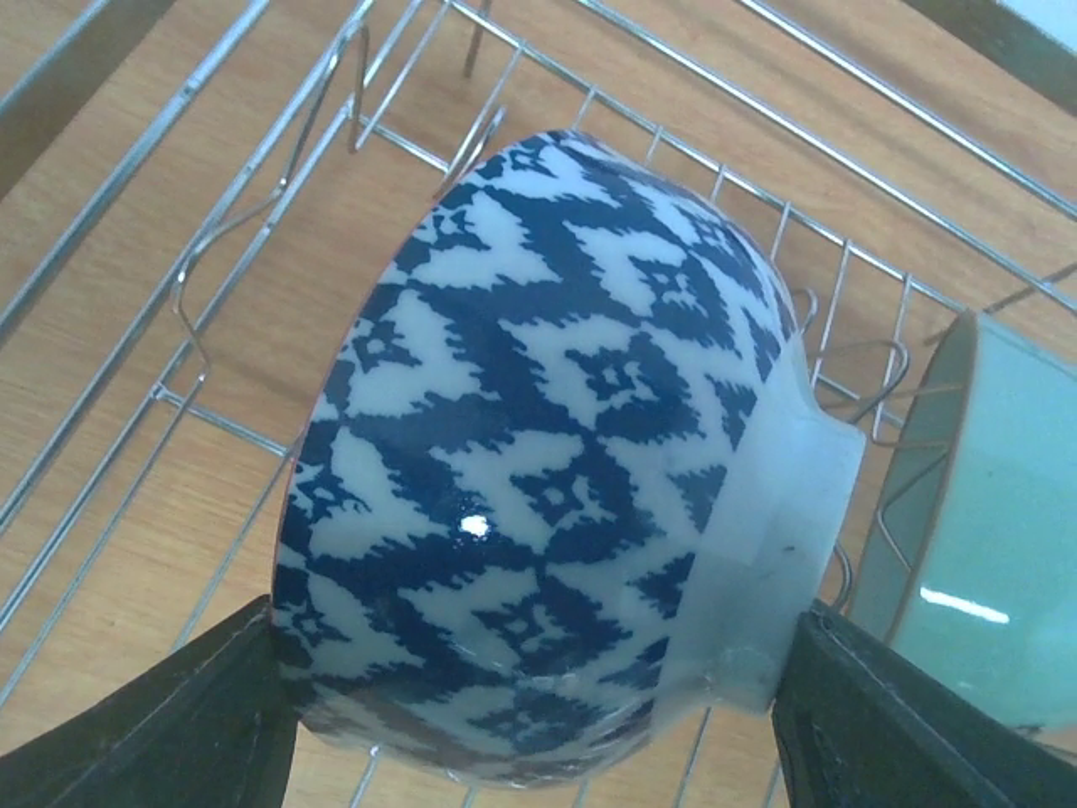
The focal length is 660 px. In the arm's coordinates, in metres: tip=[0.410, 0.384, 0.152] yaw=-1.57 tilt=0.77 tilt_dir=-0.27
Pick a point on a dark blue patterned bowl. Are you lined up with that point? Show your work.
Dark blue patterned bowl: at (539, 438)
Going straight down, the gripper lands at: (537, 633)
Offset right in the picture ≈ -0.007 m
Offset up in the picture ≈ 0.022 m
Picture right, in the arm's axes = (cos(yaw), sin(yaw)) = (cos(-1.57), sin(-1.57)) = (0.001, -1.000)
Picture up, in the arm's axes = (-sin(yaw), cos(yaw)) = (1.000, 0.001)
Move = offset right × picture right + offset up × picture up = -0.007 × (0.001, -1.000) + 0.022 × (1.000, 0.001) = (0.022, 0.007) m
New position = tip + move = (0.410, 0.384) + (0.022, 0.007) = (0.432, 0.391) m
Length of the move = √(0.022² + 0.007²) = 0.023 m
Lined up (within 0.02 m)? 0.023 ≥ 0.02, so no
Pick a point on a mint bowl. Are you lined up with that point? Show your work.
Mint bowl: at (985, 505)
Going straight down, the gripper lands at: (537, 633)
Offset right in the picture ≈ 0.106 m
Offset up in the picture ≈ 0.023 m
Picture right, in the arm's axes = (cos(yaw), sin(yaw)) = (cos(-1.57), sin(-1.57)) = (0.001, -1.000)
Picture up, in the arm's axes = (-sin(yaw), cos(yaw)) = (1.000, 0.001)
Move = offset right × picture right + offset up × picture up = 0.106 × (0.001, -1.000) + 0.023 × (1.000, 0.001) = (0.023, -0.106) m
New position = tip + move = (0.410, 0.384) + (0.023, -0.106) = (0.433, 0.278) m
Length of the move = √(0.023² + (-0.106)²) = 0.108 m
Lined up (within 0.02 m)? 0.108 ≥ 0.02, so no
